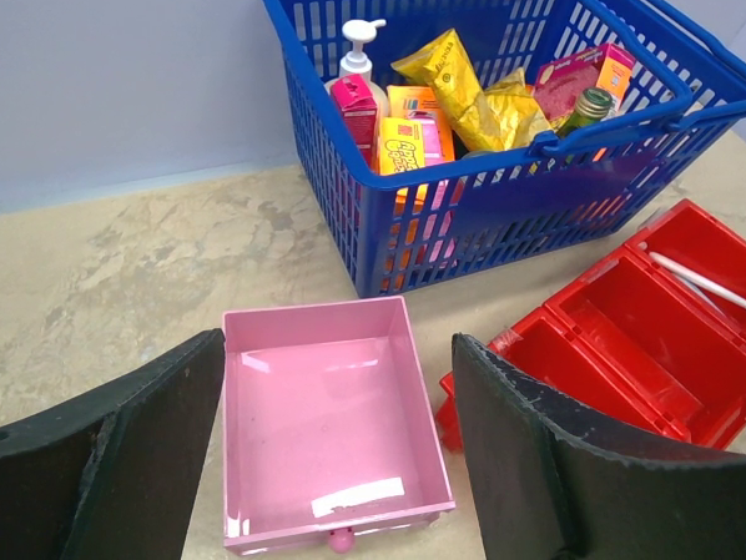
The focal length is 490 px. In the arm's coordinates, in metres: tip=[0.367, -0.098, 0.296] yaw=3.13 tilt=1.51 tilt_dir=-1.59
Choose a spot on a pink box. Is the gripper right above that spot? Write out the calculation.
Pink box: pixel (331, 423)
Going straight down, the gripper lands at: (325, 523)
Gap right in the picture ≈ 0.001 m
Gap up in the picture ≈ 0.076 m
Picture right, in the arm's axes = (cos(yaw), sin(yaw)) = (cos(3.13), sin(3.13)) = (-1.000, 0.012)
Picture up, in the arm's axes = (-sin(yaw), cos(yaw)) = (-0.012, -1.000)
Move = gap right × picture right + gap up × picture up = 0.001 × (-1.000, 0.012) + 0.076 × (-0.012, -1.000) = (-0.002, -0.076) m
Target = tip + move = (0.367, -0.098) + (-0.002, -0.076) = (0.365, -0.174) m
Length of the move = √((-0.002)² + (-0.076)²) = 0.076 m
Lined up (within 0.02 m)? 0.076 ≥ 0.02, so no
